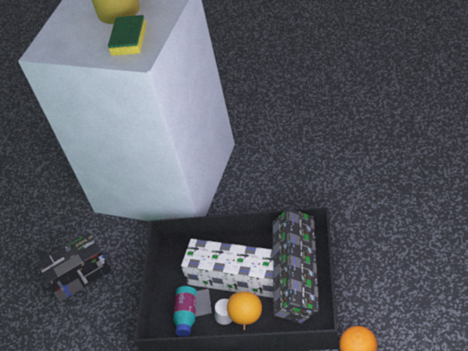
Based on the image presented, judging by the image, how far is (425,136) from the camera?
67.89 inches

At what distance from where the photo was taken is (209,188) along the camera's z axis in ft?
5.485

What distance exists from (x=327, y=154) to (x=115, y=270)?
0.583 metres

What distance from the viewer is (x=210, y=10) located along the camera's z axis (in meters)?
2.197

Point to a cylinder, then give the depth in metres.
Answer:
(221, 312), 1.436 metres

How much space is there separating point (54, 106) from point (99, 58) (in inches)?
7.02

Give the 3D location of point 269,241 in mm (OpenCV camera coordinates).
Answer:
(80, 149, 1592)

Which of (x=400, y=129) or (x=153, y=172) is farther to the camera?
(x=400, y=129)

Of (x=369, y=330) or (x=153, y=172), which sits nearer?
(x=369, y=330)

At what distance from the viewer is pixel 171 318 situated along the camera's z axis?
150.3 cm

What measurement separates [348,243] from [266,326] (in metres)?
0.266

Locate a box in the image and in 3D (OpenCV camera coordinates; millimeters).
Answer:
[229,267], at (-10, 192, 1473)

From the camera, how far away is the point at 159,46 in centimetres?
133.1

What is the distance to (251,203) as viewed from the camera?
1.674m

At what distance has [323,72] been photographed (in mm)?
1933

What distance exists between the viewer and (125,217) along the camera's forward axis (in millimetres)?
1708

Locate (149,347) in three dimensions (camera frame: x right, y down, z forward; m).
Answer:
(-0.170, 0.346, 1.418)

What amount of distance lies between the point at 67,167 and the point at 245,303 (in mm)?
709

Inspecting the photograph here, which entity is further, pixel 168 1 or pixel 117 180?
pixel 117 180
